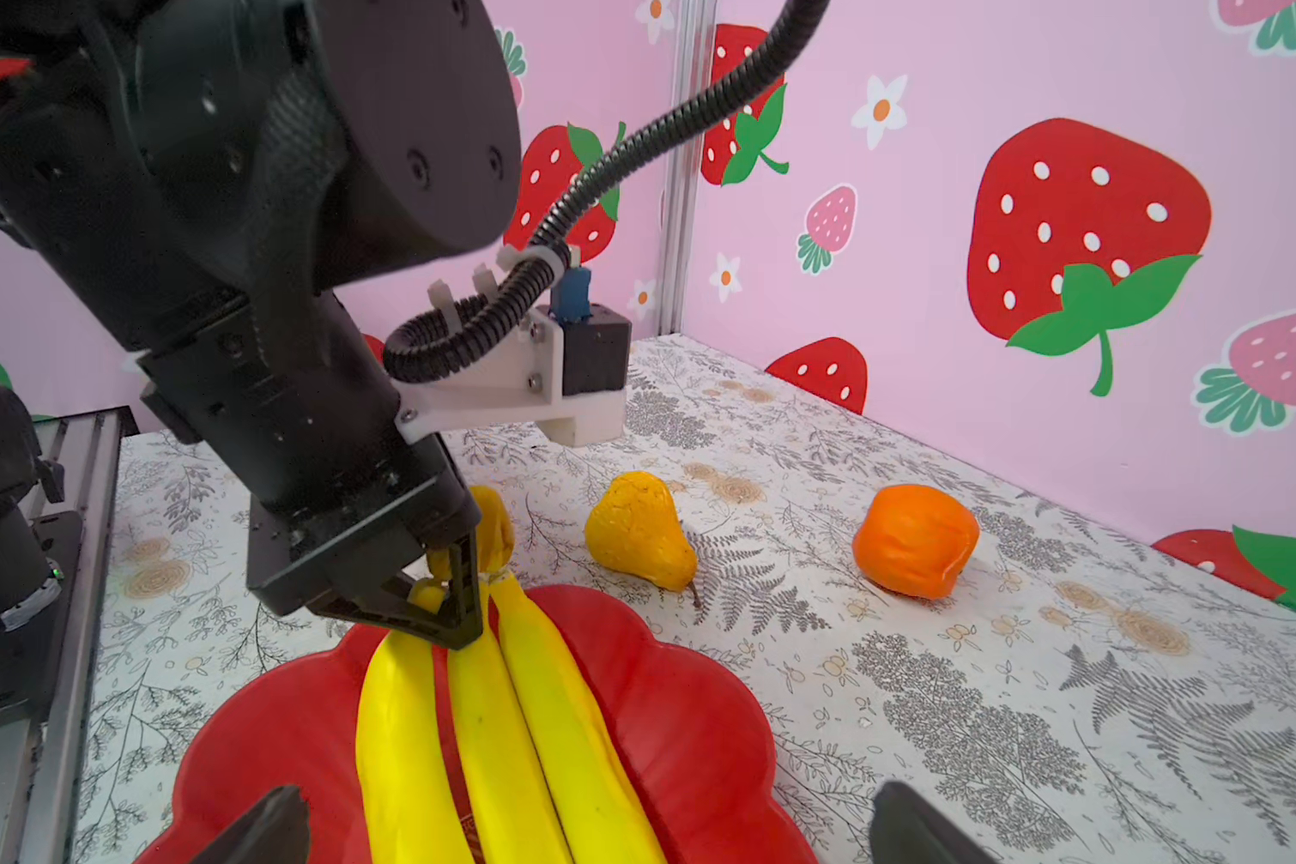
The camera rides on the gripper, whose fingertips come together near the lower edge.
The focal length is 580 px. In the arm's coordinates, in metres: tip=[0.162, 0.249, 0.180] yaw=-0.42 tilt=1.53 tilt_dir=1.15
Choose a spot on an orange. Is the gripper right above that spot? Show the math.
Orange: at (917, 538)
Spot straight below the gripper: below the image
Gap right in the image ≈ 0.224 m
Gap up in the image ≈ 0.254 m
Image right, in the arm's axes = (cos(yaw), sin(yaw)) = (cos(-0.42), sin(-0.42)) = (0.913, -0.408)
Image up, in the arm's axes = (-sin(yaw), cos(yaw)) = (0.408, 0.913)
Move = gap right × image right + gap up × image up = 0.224 × (0.913, -0.408) + 0.254 × (0.408, 0.913) = (0.308, 0.141) m
New position = tip + move = (0.162, 0.249) + (0.308, 0.141) = (0.470, 0.390) m
Length of the move = √(0.308² + 0.141²) = 0.339 m
Lined up (within 0.02 m)? 0.339 ≥ 0.02, so no
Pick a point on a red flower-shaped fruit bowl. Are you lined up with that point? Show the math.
Red flower-shaped fruit bowl: at (681, 713)
Spot straight below the gripper: below the image
Gap right in the image ≈ 0.055 m
Gap up in the image ≈ 0.139 m
Image right, in the arm's axes = (cos(yaw), sin(yaw)) = (cos(-0.42), sin(-0.42)) = (0.913, -0.408)
Image up, in the arm's axes = (-sin(yaw), cos(yaw)) = (0.408, 0.913)
Move = gap right × image right + gap up × image up = 0.055 × (0.913, -0.408) + 0.139 × (0.408, 0.913) = (0.107, 0.104) m
New position = tip + move = (0.162, 0.249) + (0.107, 0.104) = (0.269, 0.353) m
Length of the move = √(0.107² + 0.104²) = 0.149 m
Lined up (within 0.02 m)? 0.149 ≥ 0.02, so no
